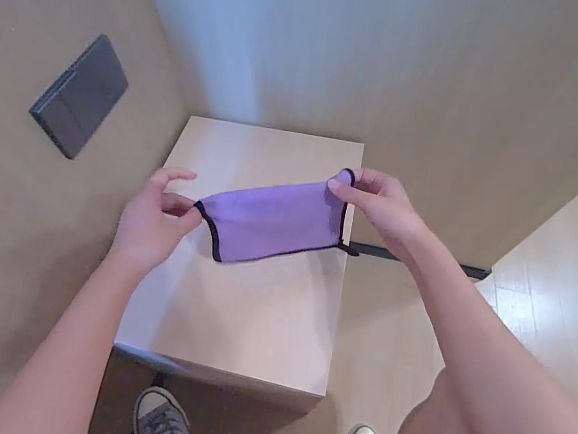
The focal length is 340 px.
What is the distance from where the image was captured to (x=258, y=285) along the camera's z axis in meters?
0.586

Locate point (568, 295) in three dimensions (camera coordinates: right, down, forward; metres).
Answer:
(0.877, 0.246, 1.074)

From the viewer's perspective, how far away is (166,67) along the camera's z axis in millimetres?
636

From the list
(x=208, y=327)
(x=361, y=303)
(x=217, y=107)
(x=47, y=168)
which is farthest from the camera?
(x=361, y=303)

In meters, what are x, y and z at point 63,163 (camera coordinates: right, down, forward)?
(-0.310, -0.073, 0.470)

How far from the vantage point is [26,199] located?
42.0 centimetres

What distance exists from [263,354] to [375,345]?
2.008 ft

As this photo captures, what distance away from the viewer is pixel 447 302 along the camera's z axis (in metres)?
0.328

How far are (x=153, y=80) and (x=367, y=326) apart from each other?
0.874 meters

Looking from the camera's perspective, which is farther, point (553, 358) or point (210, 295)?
point (553, 358)

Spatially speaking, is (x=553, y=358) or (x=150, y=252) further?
(x=553, y=358)

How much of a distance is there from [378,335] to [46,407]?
0.932 metres

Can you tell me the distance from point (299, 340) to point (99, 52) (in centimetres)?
51.5

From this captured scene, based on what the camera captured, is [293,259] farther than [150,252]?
Yes

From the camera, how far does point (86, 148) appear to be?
1.658 ft

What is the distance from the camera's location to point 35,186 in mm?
431

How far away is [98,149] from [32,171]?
0.120 metres

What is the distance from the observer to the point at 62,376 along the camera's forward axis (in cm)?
26.2

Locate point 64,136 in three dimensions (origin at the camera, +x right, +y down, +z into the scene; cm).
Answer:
(-30.2, -10.9, 46.0)

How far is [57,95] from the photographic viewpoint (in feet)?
1.409

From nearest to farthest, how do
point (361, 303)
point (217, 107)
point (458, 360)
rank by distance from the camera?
point (458, 360) → point (217, 107) → point (361, 303)

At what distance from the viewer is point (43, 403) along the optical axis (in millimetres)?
248

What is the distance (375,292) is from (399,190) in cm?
71.6
